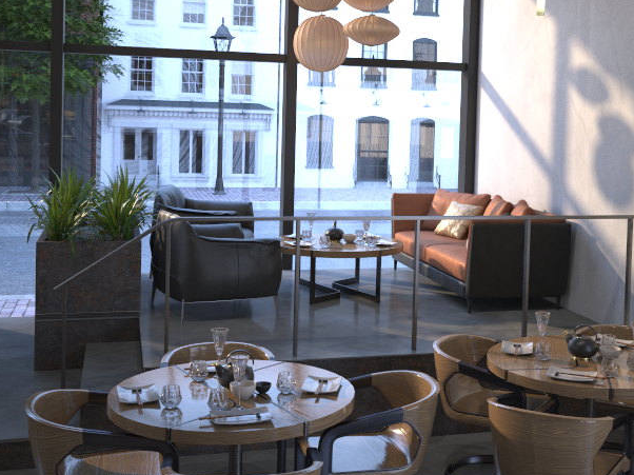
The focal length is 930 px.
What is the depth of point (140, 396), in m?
4.067
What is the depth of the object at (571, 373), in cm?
461.7
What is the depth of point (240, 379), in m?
3.941
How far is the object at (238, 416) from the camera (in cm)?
383.8
